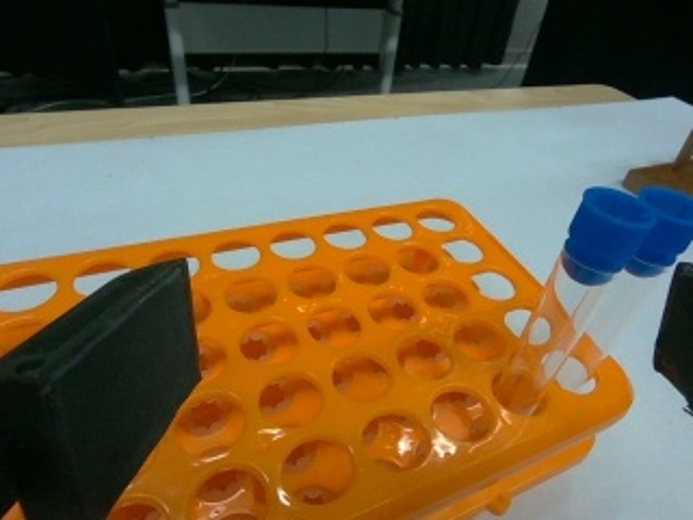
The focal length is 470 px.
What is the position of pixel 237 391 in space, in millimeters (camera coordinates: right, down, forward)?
(-31, 38, 138)

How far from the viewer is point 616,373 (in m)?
0.153

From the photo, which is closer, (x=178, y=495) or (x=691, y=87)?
(x=178, y=495)

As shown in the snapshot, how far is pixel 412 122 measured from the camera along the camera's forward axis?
413 mm

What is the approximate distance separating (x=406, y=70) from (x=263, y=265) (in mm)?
2444

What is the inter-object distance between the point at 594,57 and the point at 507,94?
0.925m

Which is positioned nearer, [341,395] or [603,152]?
[341,395]

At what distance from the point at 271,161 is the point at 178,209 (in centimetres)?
8.0

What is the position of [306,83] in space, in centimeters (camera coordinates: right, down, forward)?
(-17.3, -78.0, 209.7)

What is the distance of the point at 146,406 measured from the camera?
2.86 inches

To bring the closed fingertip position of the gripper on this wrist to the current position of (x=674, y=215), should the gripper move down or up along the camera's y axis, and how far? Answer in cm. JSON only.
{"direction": "up", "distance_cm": 1.8}

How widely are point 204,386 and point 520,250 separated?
213 millimetres

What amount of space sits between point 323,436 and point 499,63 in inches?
112.20

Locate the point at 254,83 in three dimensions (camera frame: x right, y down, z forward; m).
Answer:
(-0.386, -0.749, 2.026)

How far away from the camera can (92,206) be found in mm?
277

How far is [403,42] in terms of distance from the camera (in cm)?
227.1

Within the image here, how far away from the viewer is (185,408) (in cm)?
13.4

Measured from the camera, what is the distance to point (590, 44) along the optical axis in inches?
49.37

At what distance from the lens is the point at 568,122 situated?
0.454 metres

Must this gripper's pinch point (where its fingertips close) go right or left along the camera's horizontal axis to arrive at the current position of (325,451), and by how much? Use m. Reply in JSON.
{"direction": "left", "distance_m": 0.024}

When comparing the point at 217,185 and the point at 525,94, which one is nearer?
the point at 217,185

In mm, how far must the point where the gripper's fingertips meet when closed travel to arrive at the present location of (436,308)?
63

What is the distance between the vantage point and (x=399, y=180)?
0.333m

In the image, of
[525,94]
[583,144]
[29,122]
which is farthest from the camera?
[525,94]

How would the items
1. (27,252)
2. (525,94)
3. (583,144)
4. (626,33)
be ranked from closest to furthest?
(27,252) → (583,144) → (525,94) → (626,33)

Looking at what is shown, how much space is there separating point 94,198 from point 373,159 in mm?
185

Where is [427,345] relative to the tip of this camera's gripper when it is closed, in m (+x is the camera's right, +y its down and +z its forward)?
(0.010, 0.022, 0.047)
